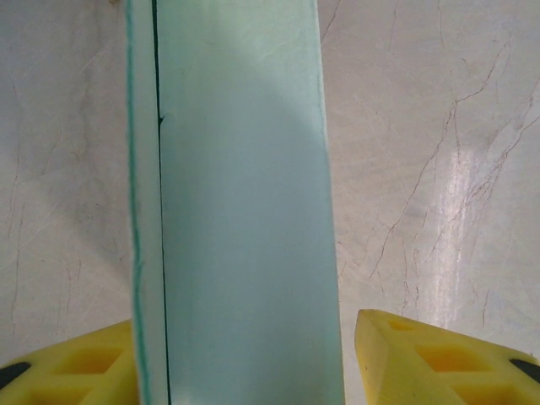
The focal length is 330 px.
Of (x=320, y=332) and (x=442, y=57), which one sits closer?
(x=320, y=332)

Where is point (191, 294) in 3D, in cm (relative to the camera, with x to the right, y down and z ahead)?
(-1.5, 1.9, 6.9)

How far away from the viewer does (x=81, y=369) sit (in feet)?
0.229

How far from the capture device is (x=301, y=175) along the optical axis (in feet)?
0.245

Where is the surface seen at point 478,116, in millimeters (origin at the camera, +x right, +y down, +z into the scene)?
(114, -47, 176)

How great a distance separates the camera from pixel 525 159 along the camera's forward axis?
6.79 inches

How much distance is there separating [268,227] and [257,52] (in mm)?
40

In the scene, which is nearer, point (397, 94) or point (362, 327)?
point (362, 327)

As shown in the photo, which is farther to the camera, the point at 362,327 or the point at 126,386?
the point at 362,327

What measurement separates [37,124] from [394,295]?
221 millimetres

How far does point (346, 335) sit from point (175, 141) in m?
0.144

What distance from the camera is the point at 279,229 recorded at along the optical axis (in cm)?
7.3

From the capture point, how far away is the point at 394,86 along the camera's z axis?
17.9 cm

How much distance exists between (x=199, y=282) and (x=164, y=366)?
0.018 meters

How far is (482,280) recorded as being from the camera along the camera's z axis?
17.0 centimetres

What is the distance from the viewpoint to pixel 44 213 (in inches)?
7.32

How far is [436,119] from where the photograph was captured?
17.7 centimetres

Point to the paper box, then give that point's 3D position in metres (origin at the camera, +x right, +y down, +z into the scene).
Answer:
(245,169), at (-0.004, -0.008, 0.073)
